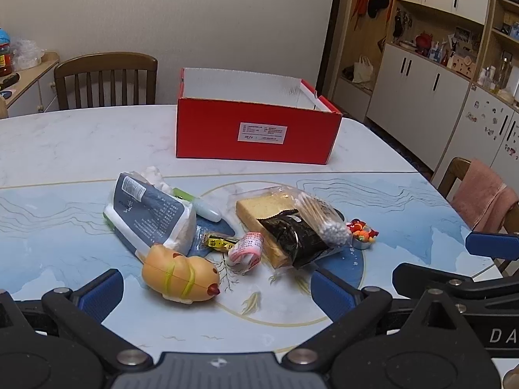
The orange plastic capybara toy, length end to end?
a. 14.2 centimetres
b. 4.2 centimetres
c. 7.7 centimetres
c. 7.7 centimetres
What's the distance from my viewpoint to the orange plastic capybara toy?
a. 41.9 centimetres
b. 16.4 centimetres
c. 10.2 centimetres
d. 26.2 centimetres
d. 26.2 centimetres
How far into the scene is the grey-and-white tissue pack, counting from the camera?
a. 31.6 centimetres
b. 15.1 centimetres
a. 31.6 centimetres
